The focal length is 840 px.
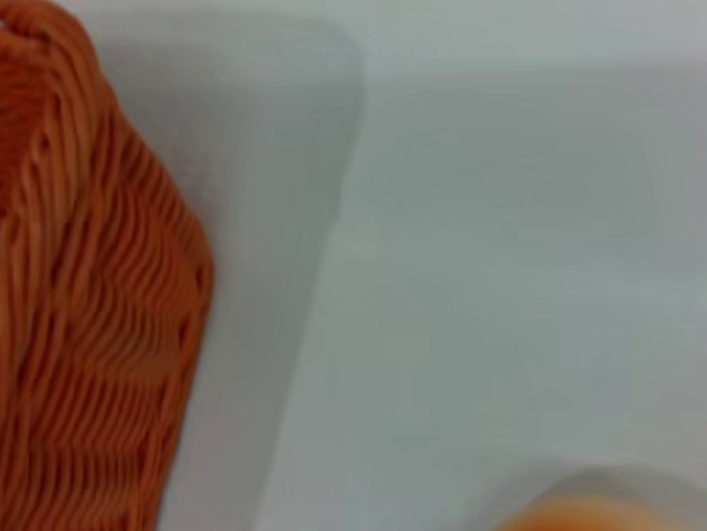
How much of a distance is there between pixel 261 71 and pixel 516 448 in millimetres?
161

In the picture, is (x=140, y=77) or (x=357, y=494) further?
(x=140, y=77)

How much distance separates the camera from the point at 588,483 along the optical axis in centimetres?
23.7

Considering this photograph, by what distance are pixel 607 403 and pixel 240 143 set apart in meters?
0.157

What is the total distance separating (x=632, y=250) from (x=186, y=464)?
0.167 metres

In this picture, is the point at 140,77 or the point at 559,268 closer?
the point at 559,268

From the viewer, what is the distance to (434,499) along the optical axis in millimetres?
250

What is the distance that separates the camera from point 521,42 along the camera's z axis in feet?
0.863

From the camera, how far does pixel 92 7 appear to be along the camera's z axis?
1.167ft

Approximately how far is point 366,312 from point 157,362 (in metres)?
0.068

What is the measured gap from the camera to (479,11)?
0.888ft

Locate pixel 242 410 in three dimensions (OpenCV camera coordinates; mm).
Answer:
(-38, 50, 287)

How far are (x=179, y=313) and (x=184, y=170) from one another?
7.0 centimetres

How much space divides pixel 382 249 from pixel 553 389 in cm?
7.1

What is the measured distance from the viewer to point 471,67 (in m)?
0.270

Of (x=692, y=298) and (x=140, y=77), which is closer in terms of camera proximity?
(x=692, y=298)

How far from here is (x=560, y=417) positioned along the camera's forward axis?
23.8cm

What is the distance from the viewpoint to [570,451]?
0.239 metres

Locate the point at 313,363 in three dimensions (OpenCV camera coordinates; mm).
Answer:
(-13, 33, 278)

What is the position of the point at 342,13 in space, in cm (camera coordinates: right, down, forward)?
(-0.4, -8.7, 29.6)

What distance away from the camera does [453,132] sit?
0.270m
